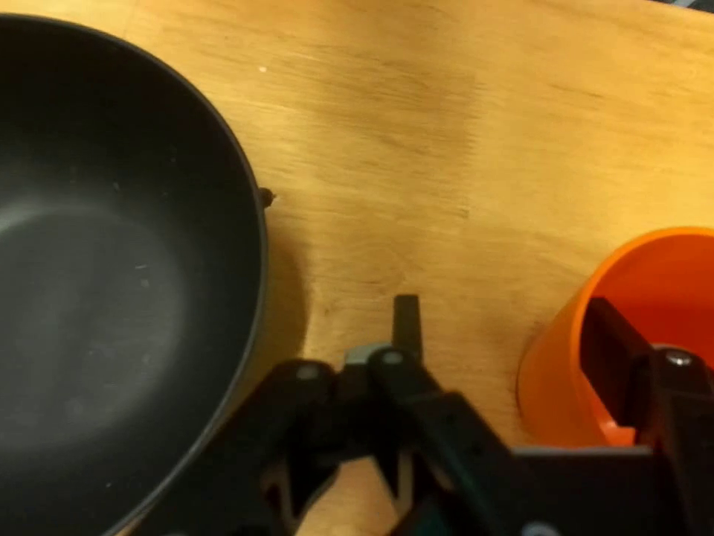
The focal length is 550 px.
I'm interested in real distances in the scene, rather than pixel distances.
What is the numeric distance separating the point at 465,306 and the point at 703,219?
0.123 m

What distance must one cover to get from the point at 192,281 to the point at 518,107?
17.1 cm

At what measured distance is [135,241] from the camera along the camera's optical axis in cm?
23.6

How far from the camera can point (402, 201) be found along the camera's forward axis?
24.6 centimetres

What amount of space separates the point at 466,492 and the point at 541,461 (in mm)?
23

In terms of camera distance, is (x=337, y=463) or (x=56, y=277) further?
(x=56, y=277)

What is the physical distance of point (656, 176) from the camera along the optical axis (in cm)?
25.1

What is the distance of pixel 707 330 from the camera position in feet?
0.573

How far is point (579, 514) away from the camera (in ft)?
0.258

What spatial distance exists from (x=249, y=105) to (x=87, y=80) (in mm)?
73

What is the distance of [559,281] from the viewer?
236 mm

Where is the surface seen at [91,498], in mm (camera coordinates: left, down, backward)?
(86, 75, -185)

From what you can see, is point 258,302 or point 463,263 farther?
point 463,263

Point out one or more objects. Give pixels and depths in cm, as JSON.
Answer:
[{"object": "cup", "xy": [550, 387], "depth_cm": 16.3}]

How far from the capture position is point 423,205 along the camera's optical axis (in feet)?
0.806

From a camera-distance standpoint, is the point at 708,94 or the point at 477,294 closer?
the point at 477,294

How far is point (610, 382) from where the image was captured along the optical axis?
0.454 feet

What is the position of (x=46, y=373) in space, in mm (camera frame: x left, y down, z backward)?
(118, 40, -220)
